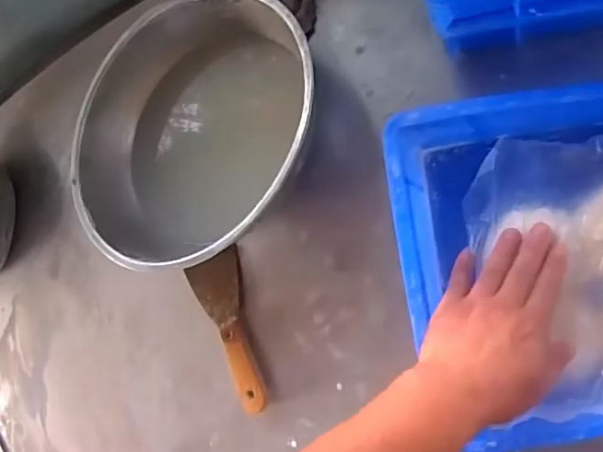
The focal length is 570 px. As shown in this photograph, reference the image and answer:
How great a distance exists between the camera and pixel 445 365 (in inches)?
13.98

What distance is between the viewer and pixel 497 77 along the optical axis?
519 millimetres

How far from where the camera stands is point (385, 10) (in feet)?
1.885

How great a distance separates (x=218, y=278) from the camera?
0.606m
